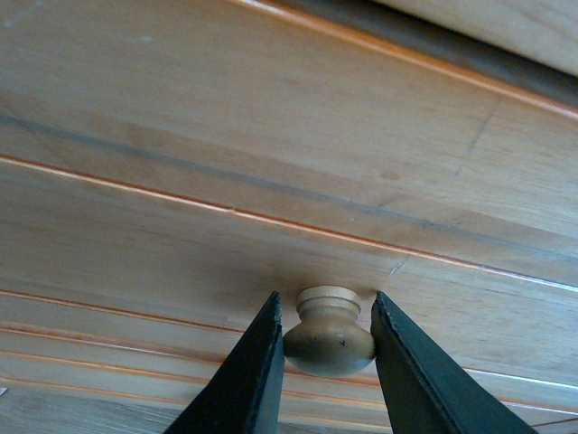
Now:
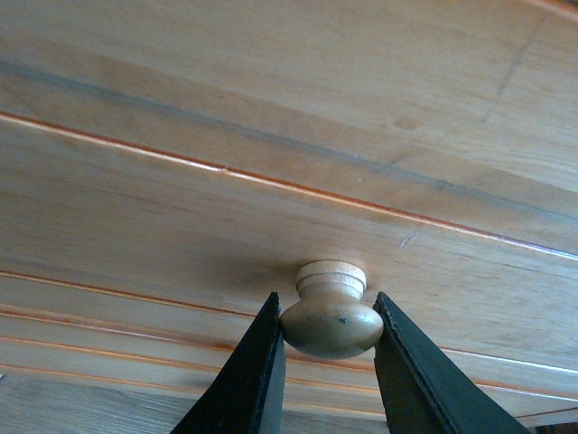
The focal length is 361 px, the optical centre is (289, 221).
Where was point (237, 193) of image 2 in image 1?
[242, 231]
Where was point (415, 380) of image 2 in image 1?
on the gripper
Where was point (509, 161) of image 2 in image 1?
[482, 205]
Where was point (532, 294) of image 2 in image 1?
[514, 315]
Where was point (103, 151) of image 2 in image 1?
[125, 196]
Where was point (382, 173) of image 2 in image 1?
[371, 214]
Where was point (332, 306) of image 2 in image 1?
[329, 330]
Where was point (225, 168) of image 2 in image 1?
[232, 209]
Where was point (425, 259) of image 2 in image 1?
[414, 285]
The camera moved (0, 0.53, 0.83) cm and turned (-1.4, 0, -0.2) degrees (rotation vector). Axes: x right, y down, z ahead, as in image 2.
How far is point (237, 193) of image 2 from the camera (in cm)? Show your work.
Match in image 1: (242, 231)
Lens distortion: small
With the camera's turn undone = (242, 231) rotated by (1.4, 0, 0.2) degrees = (242, 222)
Disparity in y = 222 - 193 = 29 px
Pixels from centre = 222 - 221 = 1 px
Depth = (focal length · move down - pixels from centre · move ahead) / disparity = (361 · 0.53 - 1 · 0.83) / 29 = (191.33 - 0.83) / 29 = 190.5 / 29 = 6.6 cm
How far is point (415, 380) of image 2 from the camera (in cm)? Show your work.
Match in image 1: it moves with the camera, so can't triangulate
Depth ≈ 6.8 cm
